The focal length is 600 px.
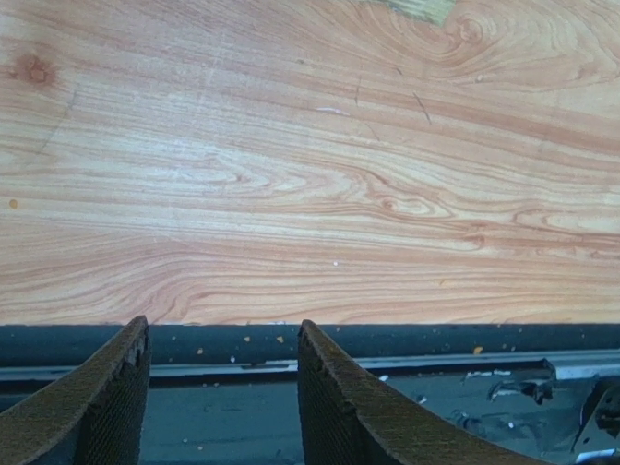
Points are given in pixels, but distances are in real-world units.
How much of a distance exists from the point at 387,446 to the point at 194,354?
0.255m

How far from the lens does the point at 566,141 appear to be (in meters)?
0.366

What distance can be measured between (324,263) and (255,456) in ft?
0.430

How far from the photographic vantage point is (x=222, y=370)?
0.331 metres

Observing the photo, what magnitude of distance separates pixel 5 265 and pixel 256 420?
175mm

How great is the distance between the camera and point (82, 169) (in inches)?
9.65

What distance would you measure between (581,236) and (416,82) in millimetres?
179

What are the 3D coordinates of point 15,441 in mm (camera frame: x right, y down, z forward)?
(-37, 26, 70)

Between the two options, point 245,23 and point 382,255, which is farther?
point 382,255

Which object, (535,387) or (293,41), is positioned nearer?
(293,41)

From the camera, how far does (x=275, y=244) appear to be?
30.6 centimetres

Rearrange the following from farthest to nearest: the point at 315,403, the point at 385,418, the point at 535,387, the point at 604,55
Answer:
1. the point at 535,387
2. the point at 604,55
3. the point at 315,403
4. the point at 385,418

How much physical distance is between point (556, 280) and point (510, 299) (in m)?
0.037

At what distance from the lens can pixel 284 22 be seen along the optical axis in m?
0.260

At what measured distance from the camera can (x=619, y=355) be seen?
1.649 ft

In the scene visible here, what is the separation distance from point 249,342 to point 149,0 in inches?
7.20

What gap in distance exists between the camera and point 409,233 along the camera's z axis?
343 mm

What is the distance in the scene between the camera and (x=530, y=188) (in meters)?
0.369

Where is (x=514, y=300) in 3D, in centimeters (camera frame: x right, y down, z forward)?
(13.0, 4.4, 40.8)

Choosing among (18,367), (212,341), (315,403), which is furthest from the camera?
(212,341)

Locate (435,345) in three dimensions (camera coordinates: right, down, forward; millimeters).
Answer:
(79, 74, 401)

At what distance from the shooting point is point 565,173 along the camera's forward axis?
1.241ft

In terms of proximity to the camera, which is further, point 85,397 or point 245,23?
point 245,23
